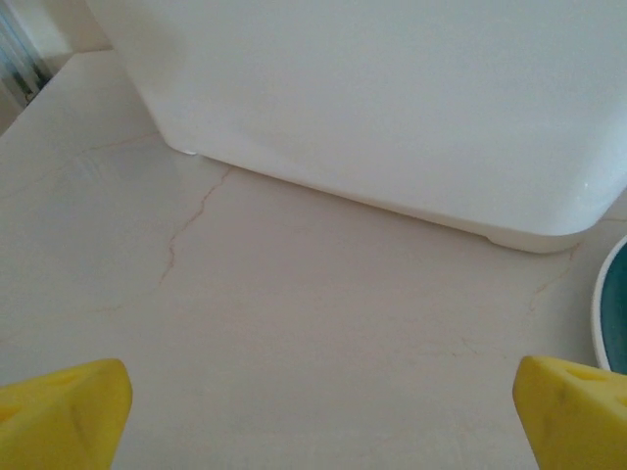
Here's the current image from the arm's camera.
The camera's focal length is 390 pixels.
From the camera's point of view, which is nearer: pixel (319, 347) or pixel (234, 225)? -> Pixel (319, 347) is closest.
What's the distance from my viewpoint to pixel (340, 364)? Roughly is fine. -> 16 cm from the camera.
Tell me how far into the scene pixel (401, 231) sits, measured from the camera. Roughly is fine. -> Looks like 21 cm.
